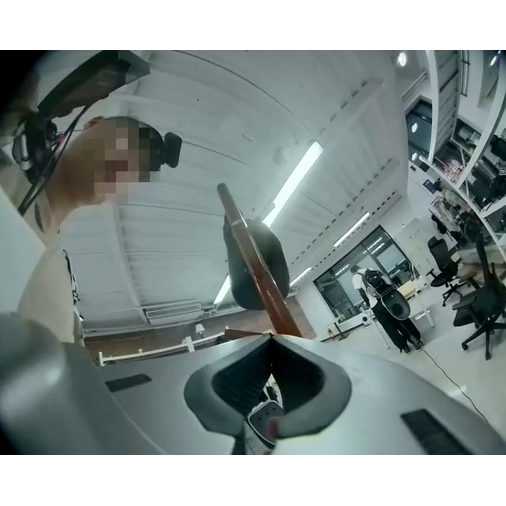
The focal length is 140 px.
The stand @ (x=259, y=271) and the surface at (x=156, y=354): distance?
about 387cm

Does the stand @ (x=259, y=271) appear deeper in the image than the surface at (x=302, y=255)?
nope

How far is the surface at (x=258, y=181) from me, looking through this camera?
about 162cm

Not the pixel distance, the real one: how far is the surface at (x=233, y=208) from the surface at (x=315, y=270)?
about 564cm

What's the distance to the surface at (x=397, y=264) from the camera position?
about 296cm

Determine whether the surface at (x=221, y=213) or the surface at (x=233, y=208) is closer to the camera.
the surface at (x=233, y=208)

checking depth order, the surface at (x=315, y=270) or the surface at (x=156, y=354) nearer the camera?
the surface at (x=156, y=354)

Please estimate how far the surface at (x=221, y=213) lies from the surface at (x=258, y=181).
about 63cm

